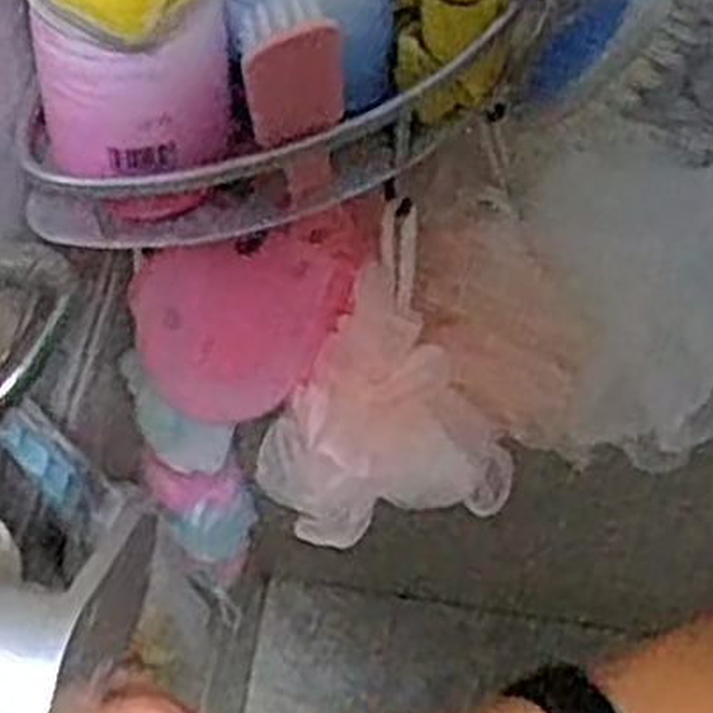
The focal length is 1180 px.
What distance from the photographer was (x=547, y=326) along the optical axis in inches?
21.80

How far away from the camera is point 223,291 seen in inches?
19.72

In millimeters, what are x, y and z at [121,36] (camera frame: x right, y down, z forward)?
(-76, -104, 370)

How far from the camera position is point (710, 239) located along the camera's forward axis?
1.763 feet

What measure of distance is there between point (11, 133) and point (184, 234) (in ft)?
0.255

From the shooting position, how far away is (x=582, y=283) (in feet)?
1.785

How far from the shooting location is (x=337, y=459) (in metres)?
0.512

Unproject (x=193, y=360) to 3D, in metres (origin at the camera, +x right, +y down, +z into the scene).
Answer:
(-0.072, 0.001, 0.520)

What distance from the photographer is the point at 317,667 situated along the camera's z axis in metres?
1.306

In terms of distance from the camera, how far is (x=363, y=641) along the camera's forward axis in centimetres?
130.0

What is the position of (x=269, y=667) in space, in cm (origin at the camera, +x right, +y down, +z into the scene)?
(-9.4, 32.3, 129.1)

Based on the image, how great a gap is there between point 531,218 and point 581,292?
0.046m

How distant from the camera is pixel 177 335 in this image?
51.1 centimetres

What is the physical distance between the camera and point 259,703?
128.8 centimetres

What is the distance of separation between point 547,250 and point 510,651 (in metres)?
0.840

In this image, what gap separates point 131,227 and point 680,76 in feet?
0.929
